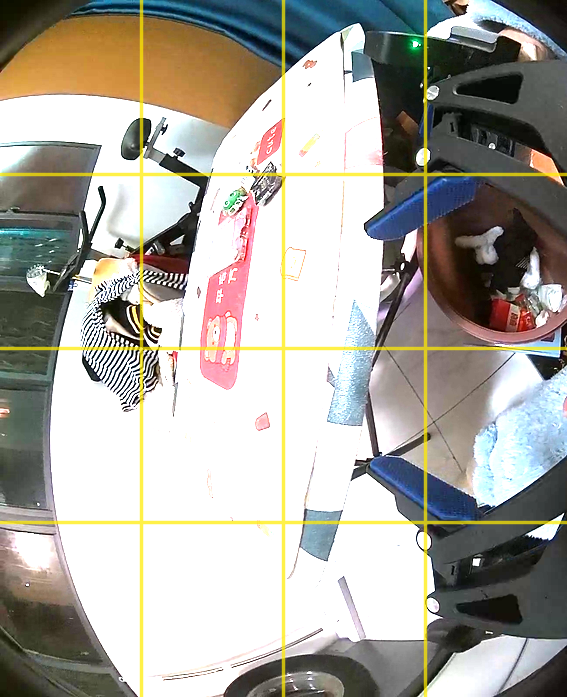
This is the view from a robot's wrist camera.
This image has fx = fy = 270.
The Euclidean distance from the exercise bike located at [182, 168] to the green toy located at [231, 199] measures seventy-seven centimetres.
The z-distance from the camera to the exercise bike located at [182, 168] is eighty-nine centimetres.
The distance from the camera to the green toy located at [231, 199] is forty-three centimetres.
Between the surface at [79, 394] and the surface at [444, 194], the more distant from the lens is the surface at [79, 394].
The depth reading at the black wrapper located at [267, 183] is thirty-four centimetres.
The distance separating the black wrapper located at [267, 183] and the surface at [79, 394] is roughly one hundred nineteen centimetres.
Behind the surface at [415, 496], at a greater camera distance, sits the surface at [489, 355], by forty-four centimetres.
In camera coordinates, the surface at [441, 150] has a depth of five centimetres.
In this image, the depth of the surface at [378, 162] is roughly twenty-two centimetres.
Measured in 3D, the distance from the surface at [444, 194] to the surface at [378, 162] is twenty-two centimetres.
